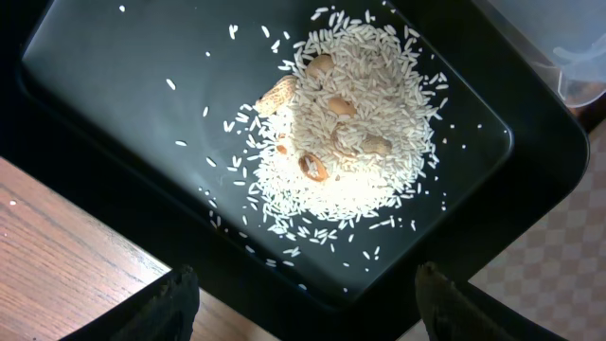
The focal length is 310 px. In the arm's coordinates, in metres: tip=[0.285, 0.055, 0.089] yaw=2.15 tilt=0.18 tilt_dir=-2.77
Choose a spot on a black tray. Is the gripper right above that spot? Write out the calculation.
Black tray: pixel (49, 150)
Going straight down, the gripper lands at: (298, 184)
Error right in the picture: about -0.130 m
Error up in the picture: about 0.024 m
Picture right, in the arm's axes = (cos(yaw), sin(yaw)) = (cos(2.15), sin(2.15)) = (-0.547, 0.837)
Picture up, in the arm's axes = (-sin(yaw), cos(yaw)) = (-0.837, -0.547)
Move = error right * picture right + error up * picture up = -0.130 * (-0.547, 0.837) + 0.024 * (-0.837, -0.547) = (0.051, -0.122) m
Target = tip + move = (0.285, 0.055) + (0.051, -0.122) = (0.336, -0.067) m
Distance to move = sqrt(0.051^2 + (-0.122)^2) = 0.132 m
Lined up (within 0.02 m)? 0.132 >= 0.02, so no
